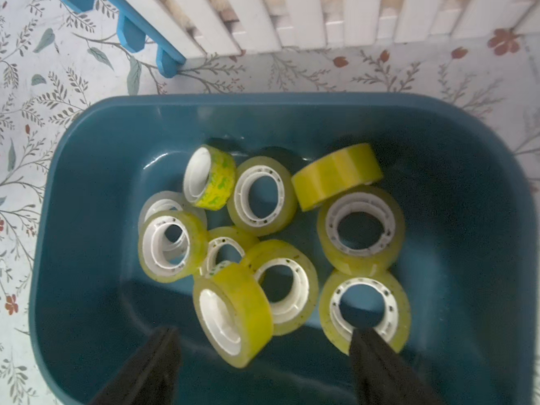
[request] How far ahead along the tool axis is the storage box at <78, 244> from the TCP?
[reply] Roughly 0.09 m.
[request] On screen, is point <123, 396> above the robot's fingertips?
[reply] Nope.
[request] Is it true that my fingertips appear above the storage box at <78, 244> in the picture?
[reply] Nope.
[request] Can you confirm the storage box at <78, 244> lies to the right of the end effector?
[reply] nope
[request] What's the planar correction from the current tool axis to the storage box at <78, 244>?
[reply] Left: 0.13 m and down: 0.03 m.
